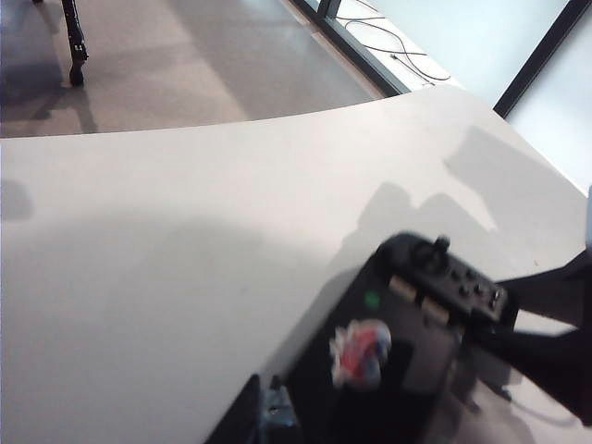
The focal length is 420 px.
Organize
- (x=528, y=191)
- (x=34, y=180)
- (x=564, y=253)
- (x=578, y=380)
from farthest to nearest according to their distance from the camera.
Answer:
(x=528, y=191) > (x=564, y=253) > (x=34, y=180) > (x=578, y=380)

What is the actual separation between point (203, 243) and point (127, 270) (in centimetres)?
5.5

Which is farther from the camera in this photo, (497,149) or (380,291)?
(497,149)

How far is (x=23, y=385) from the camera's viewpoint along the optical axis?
0.221m

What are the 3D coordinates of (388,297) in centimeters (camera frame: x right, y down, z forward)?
(5.8, 5.1, 29.0)

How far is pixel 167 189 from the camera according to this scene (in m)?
0.333

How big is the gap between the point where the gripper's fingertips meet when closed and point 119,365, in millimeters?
180

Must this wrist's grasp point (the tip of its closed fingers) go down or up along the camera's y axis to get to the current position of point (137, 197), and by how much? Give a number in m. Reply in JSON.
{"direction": "up", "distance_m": 0.057}

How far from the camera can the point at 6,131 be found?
4.212ft

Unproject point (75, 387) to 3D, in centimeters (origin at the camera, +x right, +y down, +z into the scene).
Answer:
(-12.3, 8.9, 22.8)

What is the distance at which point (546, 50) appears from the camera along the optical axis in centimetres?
132.8

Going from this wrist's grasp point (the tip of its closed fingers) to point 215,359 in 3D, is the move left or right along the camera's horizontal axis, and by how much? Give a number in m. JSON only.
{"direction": "left", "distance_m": 0.045}

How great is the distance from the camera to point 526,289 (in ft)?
1.009

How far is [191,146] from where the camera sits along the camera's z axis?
0.370m

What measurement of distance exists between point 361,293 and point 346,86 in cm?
186.3

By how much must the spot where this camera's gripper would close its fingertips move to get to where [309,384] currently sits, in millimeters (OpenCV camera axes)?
(12, 57, 152)

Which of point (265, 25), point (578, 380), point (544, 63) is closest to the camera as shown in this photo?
point (578, 380)

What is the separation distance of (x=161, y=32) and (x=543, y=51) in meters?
1.527

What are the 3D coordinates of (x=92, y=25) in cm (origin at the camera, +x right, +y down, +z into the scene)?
(-89.0, -83.4, 177.8)

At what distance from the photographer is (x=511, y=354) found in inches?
10.76

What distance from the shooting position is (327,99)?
1.890 m

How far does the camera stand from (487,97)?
1.594m

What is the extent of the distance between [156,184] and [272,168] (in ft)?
0.336

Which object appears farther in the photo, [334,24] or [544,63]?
[334,24]

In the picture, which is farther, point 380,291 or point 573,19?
point 573,19

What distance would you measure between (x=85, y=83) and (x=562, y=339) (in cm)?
168.4

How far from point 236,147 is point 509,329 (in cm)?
26.6
